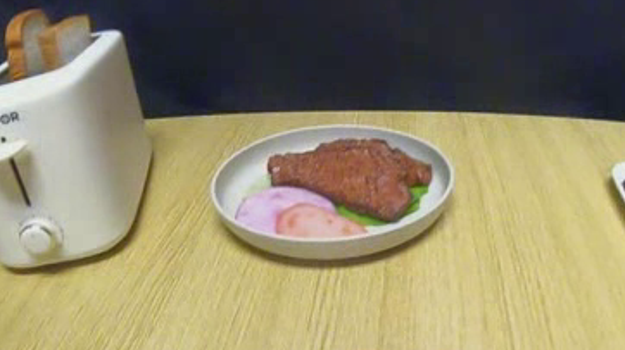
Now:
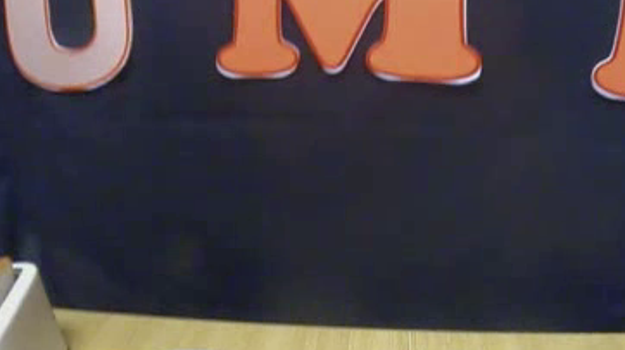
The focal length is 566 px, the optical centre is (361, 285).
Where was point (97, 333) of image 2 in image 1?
[186, 135]
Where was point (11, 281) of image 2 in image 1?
[87, 40]
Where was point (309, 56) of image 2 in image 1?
out of view
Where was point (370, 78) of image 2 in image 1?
out of view
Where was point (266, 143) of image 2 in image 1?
out of view
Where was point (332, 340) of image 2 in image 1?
[496, 134]
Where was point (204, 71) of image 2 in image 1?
out of view
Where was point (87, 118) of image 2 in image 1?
out of view
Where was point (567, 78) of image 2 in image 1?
out of view
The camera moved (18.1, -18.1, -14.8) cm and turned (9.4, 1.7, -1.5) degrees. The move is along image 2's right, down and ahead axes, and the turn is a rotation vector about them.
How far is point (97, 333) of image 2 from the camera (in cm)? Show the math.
Same point in image 1: (186, 135)
Lens distortion: too large to triangulate
Estimated depth ~ 79.4 cm
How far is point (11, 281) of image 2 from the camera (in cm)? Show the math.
Same point in image 1: (87, 40)
Lens distortion: too large to triangulate
Estimated depth ~ 60.8 cm
